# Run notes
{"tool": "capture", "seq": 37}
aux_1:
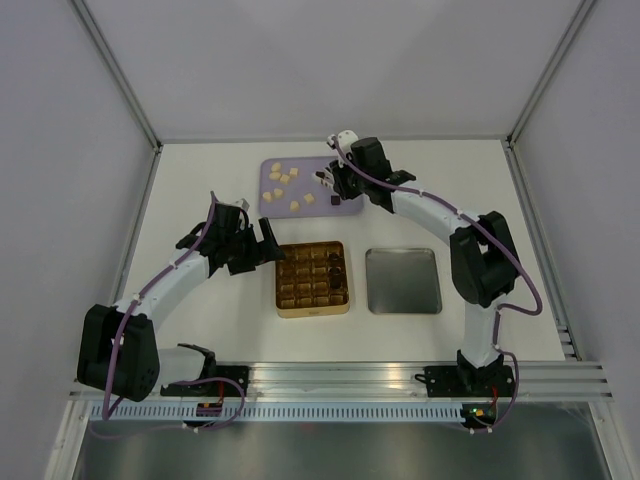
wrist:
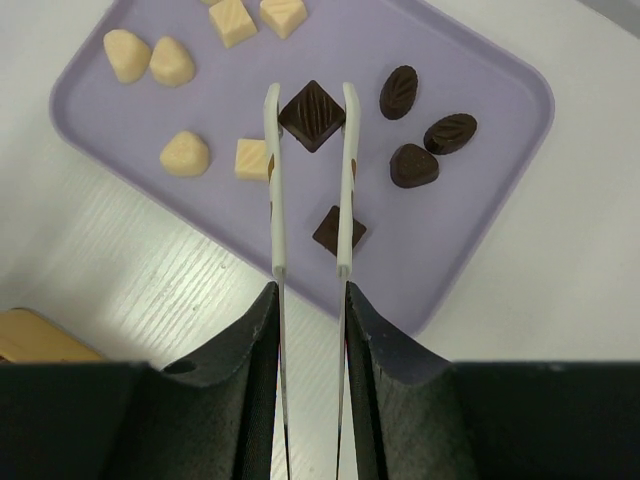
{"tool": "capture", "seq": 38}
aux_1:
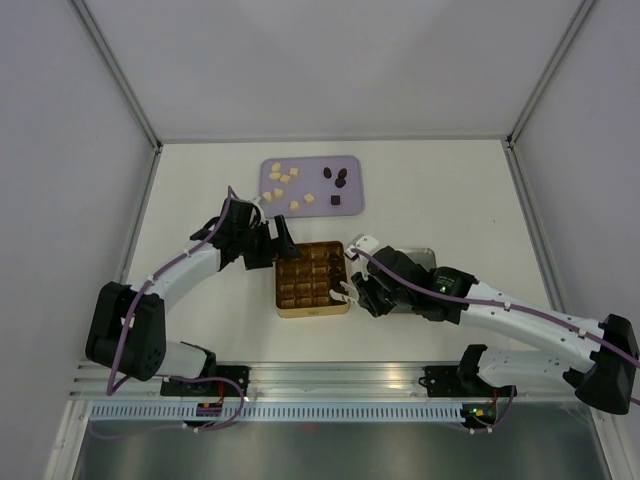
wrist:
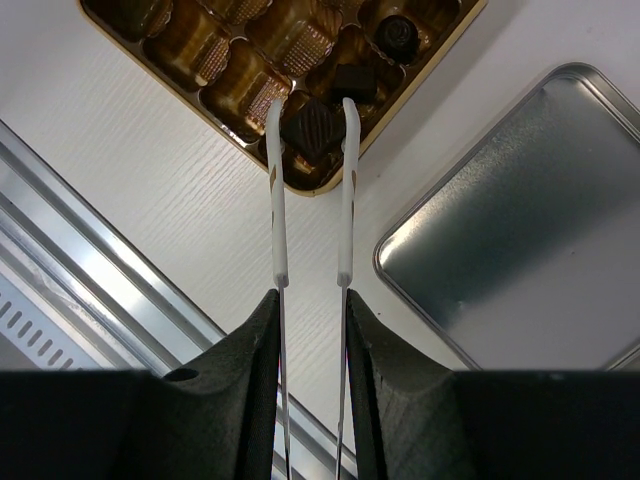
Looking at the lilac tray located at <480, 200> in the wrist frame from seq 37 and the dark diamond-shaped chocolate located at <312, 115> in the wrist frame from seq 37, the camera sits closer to the dark diamond-shaped chocolate.
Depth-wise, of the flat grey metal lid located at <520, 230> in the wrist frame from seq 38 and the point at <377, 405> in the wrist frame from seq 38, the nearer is the point at <377, 405> in the wrist frame from seq 38.
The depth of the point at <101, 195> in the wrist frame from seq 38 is 11.3 inches.
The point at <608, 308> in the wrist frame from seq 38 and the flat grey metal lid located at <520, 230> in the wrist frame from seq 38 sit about 3.2 inches from each other.
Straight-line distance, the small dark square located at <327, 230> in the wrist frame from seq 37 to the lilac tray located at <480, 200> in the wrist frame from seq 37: 4.4 inches.
